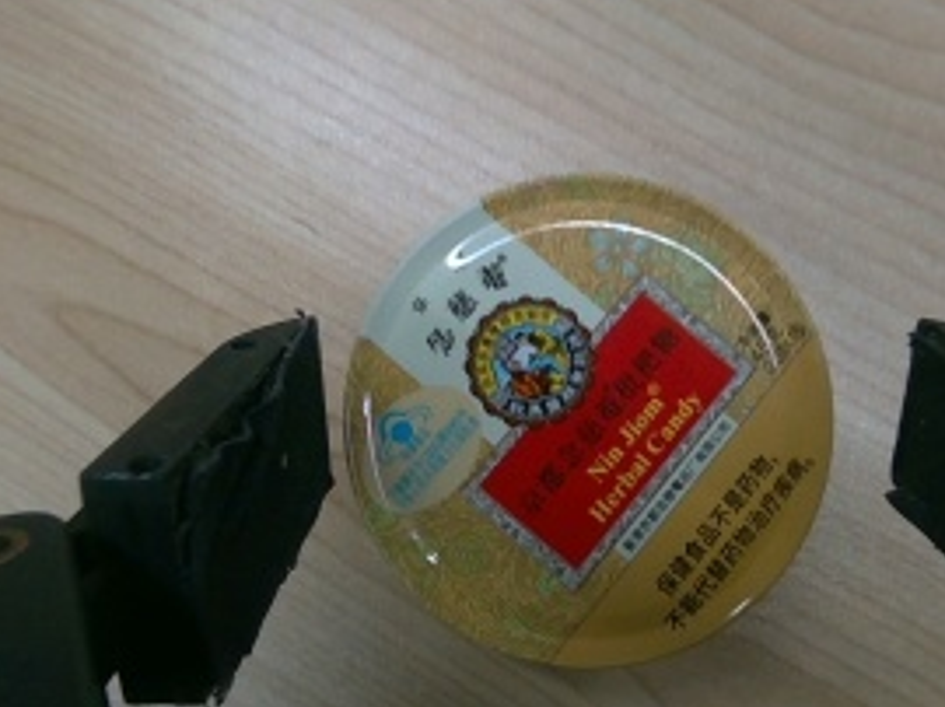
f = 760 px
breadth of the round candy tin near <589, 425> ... 6.7 centimetres.
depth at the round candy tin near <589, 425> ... 10.5 centimetres.
